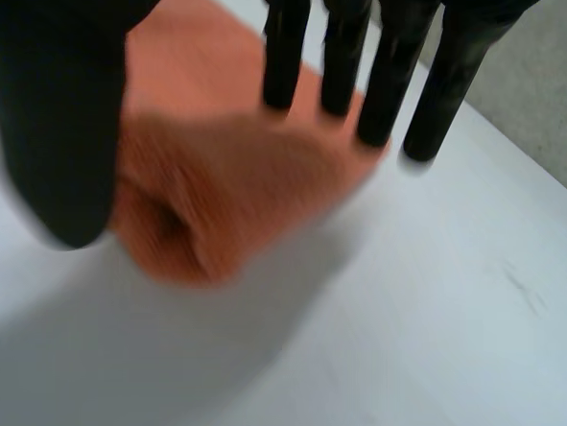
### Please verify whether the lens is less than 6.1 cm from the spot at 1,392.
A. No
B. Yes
A

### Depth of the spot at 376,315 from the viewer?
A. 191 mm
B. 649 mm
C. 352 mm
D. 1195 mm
A

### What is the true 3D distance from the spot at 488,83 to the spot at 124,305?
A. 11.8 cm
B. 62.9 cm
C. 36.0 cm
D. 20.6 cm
B

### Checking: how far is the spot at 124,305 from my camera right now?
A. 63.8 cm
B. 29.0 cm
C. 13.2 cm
C

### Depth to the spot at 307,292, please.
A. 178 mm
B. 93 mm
A

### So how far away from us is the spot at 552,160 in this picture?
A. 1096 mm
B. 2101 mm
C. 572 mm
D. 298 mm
C

